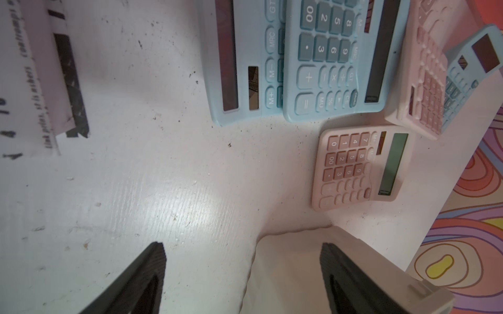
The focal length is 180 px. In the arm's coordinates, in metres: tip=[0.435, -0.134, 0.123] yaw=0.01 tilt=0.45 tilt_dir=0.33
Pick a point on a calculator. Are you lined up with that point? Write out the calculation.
Calculator: at (364, 155)
Going straight down, the gripper lands at: (210, 173)
Gap right in the picture ≈ 0.209 m
Gap up in the picture ≈ -0.004 m
Picture right, in the arm's axes = (cos(yaw), sin(yaw)) = (cos(0.01), sin(0.01)) = (1.000, 0.010)
Picture up, in the arm's axes = (-sin(yaw), cos(yaw)) = (-0.010, 1.000)
Move = gap right × picture right + gap up × picture up = 0.209 × (1.000, 0.010) + (-0.004) × (-0.010, 1.000) = (0.209, -0.002) m
Goal = tip + move = (0.435, -0.134) + (0.209, -0.002) = (0.644, -0.136) m
Length of the move = √(0.209² + (-0.002)²) = 0.209 m
Lined up (within 0.02 m)? 0.209 ≥ 0.02, so no
